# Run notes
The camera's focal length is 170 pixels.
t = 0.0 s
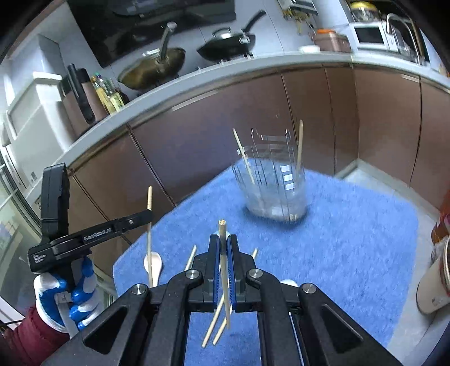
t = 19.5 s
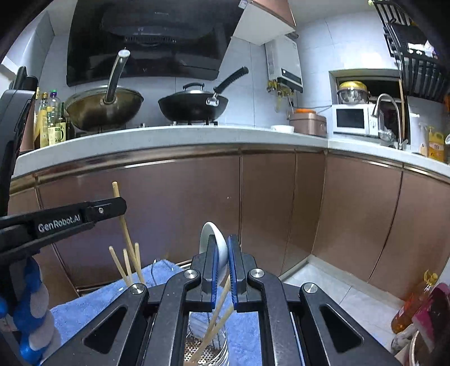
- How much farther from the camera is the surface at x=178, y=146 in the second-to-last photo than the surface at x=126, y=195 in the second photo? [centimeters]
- 16.9 centimetres
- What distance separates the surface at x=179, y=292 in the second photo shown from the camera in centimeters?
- approximately 6.3 centimetres
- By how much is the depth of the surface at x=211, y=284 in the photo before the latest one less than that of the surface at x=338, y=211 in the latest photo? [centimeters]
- 72.5 centimetres
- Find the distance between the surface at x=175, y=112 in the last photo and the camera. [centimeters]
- approximately 64.4 centimetres
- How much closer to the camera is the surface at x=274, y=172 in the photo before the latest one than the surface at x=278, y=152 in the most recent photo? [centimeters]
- 29.8 centimetres
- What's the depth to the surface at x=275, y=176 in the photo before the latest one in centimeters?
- approximately 29.5 centimetres
